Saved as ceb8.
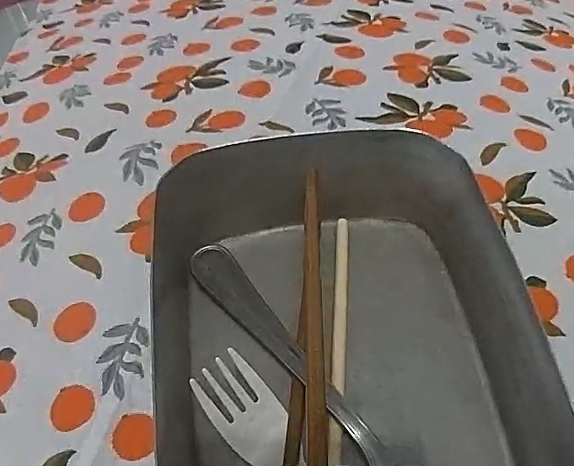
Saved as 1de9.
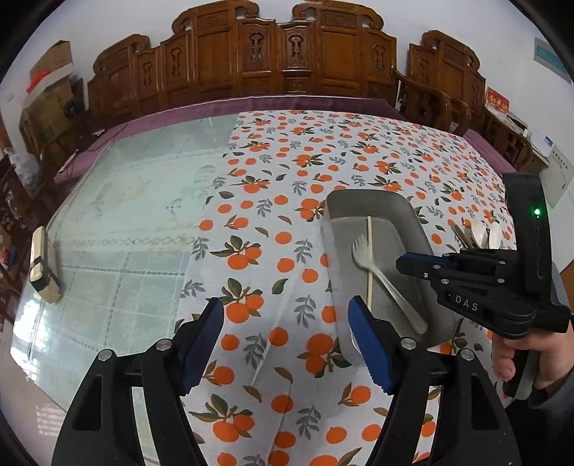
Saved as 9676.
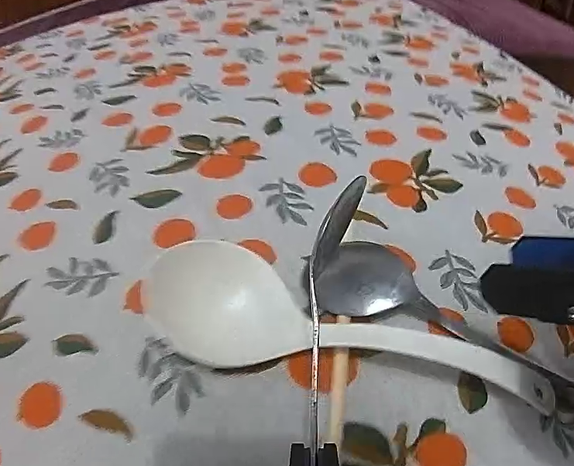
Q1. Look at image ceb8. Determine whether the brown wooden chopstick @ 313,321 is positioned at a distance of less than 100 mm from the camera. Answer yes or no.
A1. no

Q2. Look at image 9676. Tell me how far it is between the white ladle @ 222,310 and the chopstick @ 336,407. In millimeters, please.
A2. 60 mm

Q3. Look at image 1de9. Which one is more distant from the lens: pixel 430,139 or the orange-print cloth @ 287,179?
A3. pixel 430,139

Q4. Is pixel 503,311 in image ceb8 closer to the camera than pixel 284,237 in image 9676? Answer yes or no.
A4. yes

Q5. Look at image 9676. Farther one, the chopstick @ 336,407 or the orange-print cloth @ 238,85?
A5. the orange-print cloth

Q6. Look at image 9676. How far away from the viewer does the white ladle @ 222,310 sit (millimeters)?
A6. 191 mm

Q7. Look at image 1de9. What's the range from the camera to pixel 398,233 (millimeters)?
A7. 299 mm

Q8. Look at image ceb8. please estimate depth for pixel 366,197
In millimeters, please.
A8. 236 mm

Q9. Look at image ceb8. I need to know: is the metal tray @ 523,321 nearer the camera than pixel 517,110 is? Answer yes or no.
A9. yes

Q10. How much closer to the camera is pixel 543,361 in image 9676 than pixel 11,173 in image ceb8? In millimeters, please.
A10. 114 mm

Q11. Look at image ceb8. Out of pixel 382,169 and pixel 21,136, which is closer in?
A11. pixel 382,169

